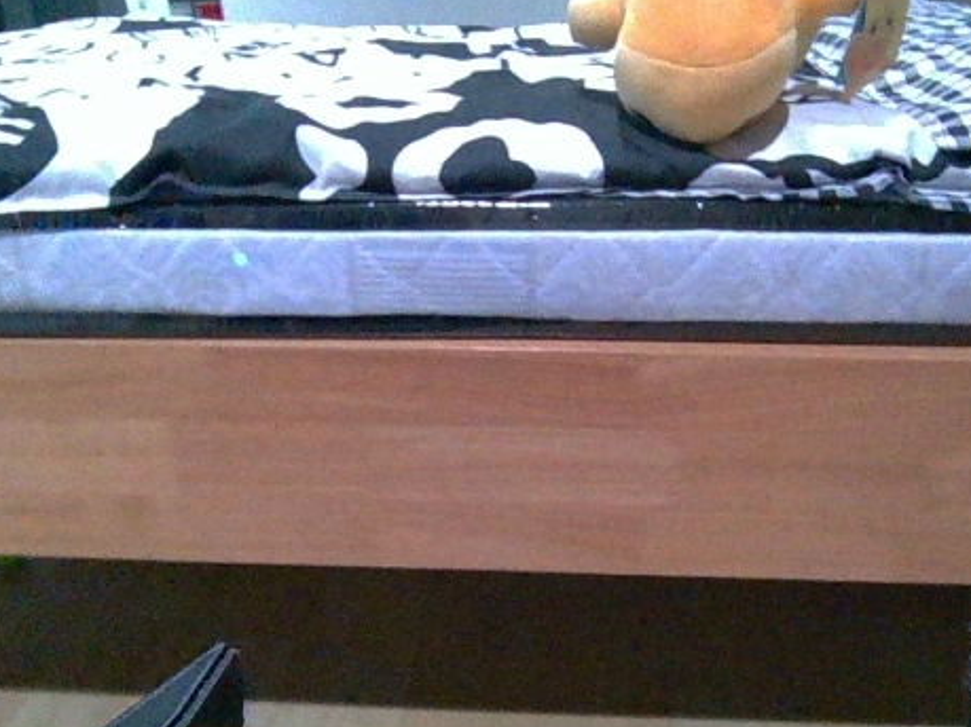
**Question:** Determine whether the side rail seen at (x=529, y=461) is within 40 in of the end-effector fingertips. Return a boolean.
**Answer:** True

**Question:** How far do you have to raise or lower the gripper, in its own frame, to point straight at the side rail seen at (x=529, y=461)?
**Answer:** Down: 7.4 in

